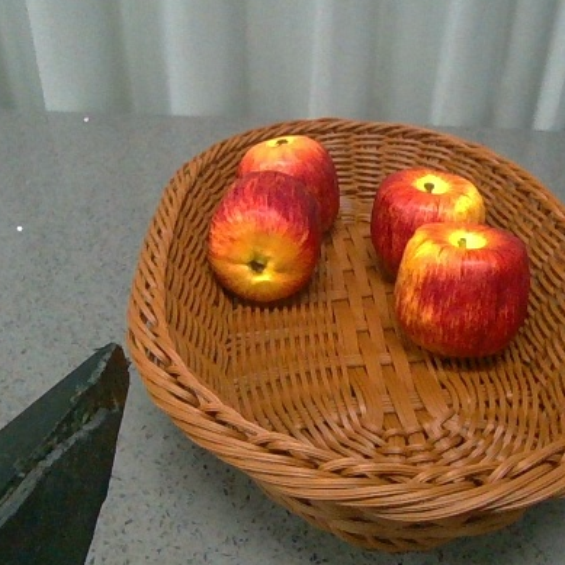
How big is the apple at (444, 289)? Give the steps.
Physical size ≈ 6.5 cm
Edge pixels: (395, 289), (529, 289)
Size in pixels = 529 - 395 = 134 px
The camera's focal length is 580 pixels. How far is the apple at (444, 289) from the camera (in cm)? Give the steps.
Distance from the camera = focal length · physical size / size in pixels = 580 · 6.5 / 134 = 28.1 cm
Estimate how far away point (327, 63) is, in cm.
63.4
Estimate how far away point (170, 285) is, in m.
0.283
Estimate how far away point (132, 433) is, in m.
0.272
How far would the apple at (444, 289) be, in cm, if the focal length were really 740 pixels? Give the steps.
Distance from the camera = focal length · physical size / size in pixels = 740 · 6.5 / 134 = 35.9 cm
